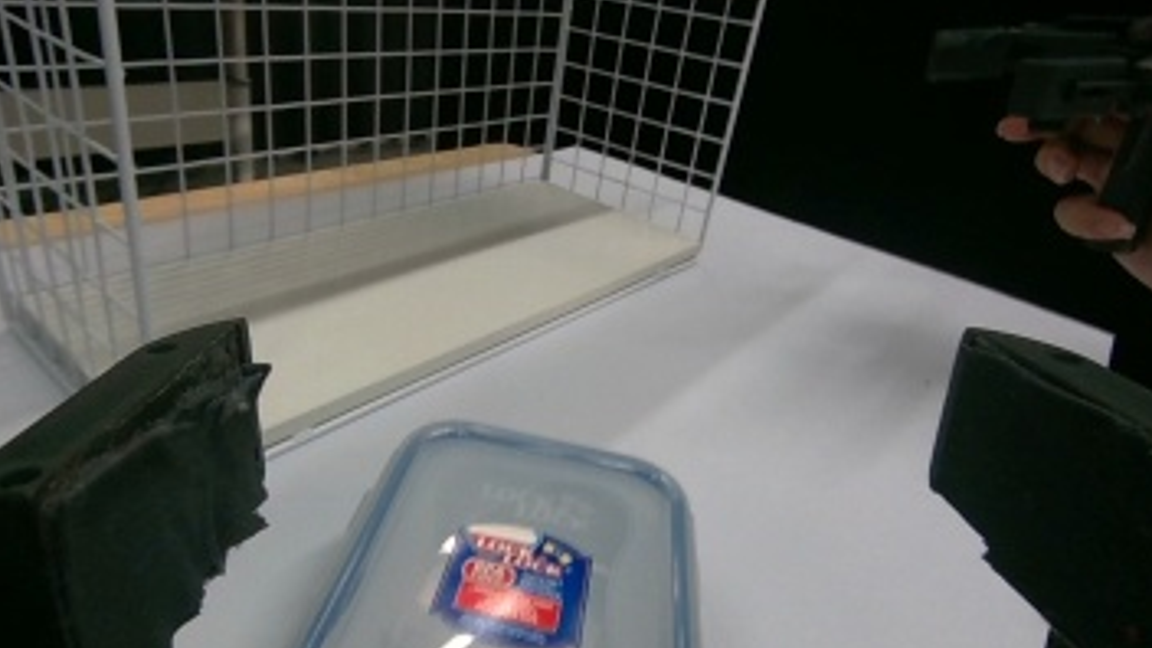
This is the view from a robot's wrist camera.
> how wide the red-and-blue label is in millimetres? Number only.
37
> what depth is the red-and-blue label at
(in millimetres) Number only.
181
